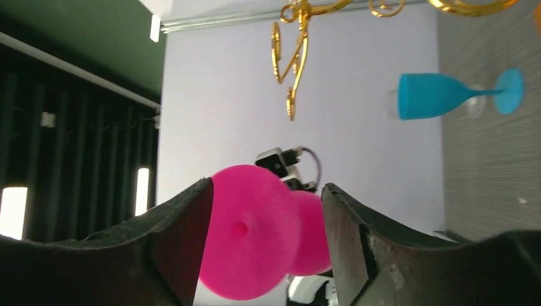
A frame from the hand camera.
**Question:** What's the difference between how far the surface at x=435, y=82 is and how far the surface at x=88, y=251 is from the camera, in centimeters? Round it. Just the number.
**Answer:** 40

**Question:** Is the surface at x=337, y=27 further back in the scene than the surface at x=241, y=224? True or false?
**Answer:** True.

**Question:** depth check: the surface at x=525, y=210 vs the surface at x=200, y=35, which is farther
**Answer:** surface at x=200, y=35

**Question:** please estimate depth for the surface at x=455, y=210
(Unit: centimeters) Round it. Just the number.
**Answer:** 67

